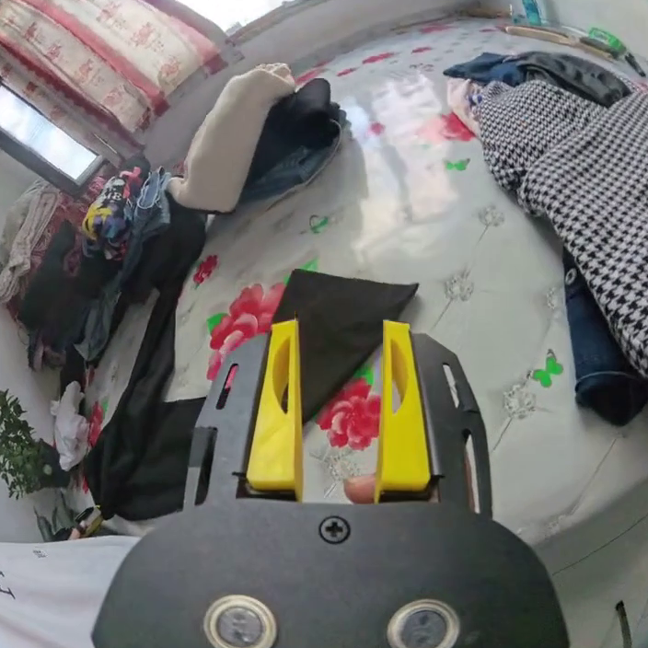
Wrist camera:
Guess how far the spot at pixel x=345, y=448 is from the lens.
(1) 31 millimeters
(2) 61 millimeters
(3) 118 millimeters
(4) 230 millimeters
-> 4
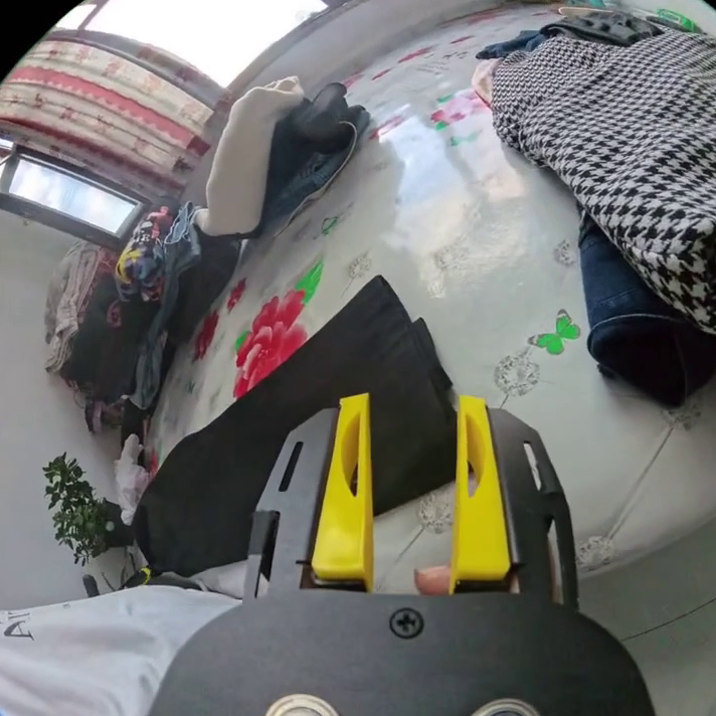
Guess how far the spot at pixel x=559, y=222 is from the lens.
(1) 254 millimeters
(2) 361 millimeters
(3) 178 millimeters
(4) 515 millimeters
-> 3
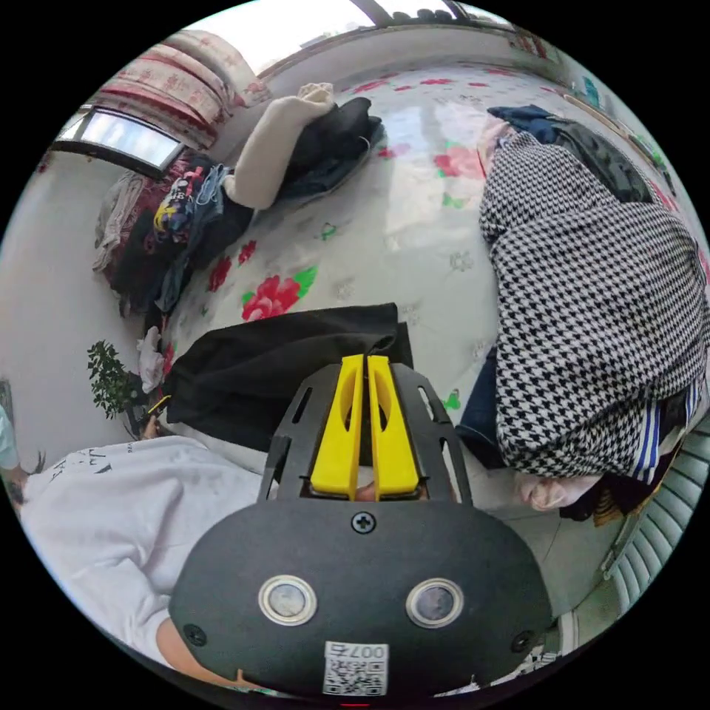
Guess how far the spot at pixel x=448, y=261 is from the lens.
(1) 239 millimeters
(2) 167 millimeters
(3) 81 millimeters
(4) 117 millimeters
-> 1
